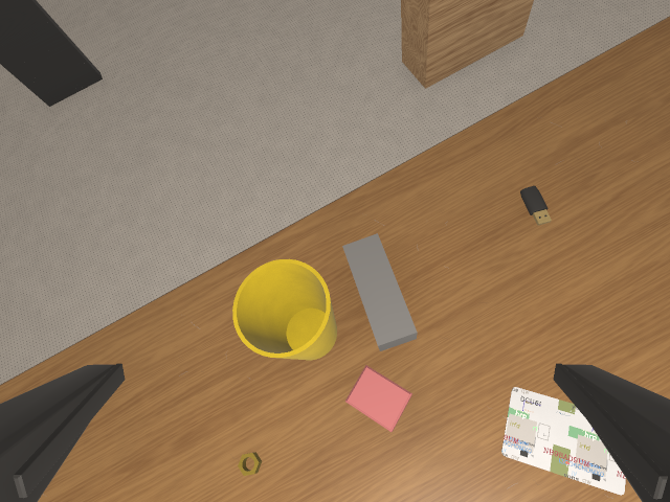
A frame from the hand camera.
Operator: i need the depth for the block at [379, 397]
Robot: 0.323 m
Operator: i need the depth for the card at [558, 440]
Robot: 0.321 m
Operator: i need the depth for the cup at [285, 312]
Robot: 0.374 m
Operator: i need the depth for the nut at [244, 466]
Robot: 0.347 m
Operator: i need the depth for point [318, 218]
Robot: 0.429 m
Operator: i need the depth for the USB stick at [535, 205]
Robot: 0.385 m
